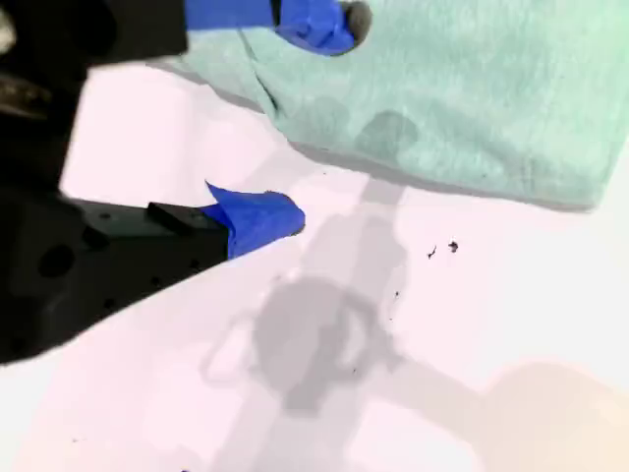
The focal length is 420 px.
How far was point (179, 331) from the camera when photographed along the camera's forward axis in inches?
7.23

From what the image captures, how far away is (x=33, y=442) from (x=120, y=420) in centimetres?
8.3

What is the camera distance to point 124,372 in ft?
0.653

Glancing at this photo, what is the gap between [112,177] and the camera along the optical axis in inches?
9.00

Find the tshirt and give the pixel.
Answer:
[472, 98]

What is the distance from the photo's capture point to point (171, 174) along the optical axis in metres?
0.202

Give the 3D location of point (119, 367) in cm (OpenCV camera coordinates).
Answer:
(-10.1, 7.2, 20.1)

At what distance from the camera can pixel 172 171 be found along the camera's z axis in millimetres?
202

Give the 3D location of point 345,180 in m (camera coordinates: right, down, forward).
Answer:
(0.003, -0.019, 0.150)

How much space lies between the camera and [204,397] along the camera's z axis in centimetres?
17.3

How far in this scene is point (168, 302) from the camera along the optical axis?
7.47 inches

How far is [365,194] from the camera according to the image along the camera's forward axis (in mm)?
145
